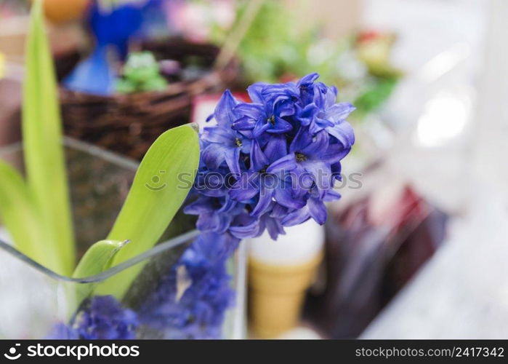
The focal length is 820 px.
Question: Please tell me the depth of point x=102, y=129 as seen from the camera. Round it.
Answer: It's 31 in away.

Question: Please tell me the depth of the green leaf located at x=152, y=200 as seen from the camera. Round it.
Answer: It's 20 in away.

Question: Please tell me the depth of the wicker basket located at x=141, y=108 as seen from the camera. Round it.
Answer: It's 30 in away.

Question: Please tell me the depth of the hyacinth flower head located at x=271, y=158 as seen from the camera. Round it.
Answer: It's 18 in away.

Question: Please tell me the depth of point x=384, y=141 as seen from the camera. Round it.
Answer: It's 43 in away.

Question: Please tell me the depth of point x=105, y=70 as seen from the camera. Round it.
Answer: It's 33 in away.

